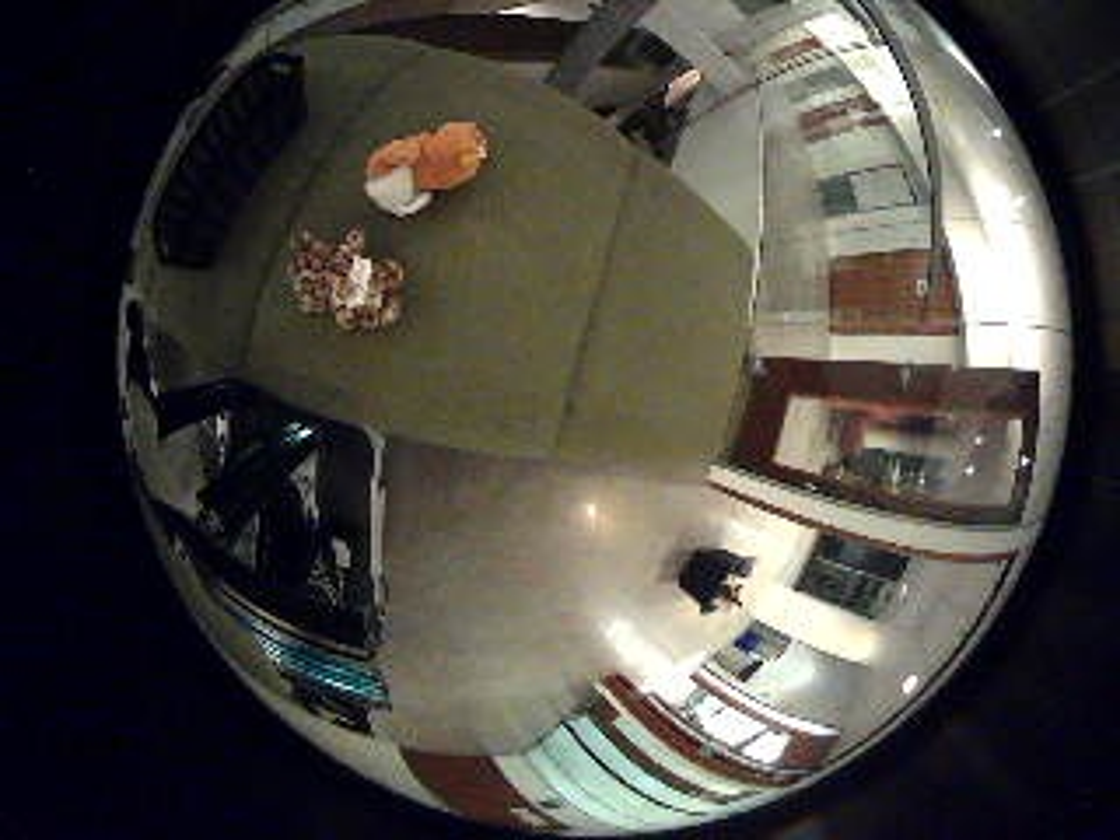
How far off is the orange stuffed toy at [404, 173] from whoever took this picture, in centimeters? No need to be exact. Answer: 24 cm
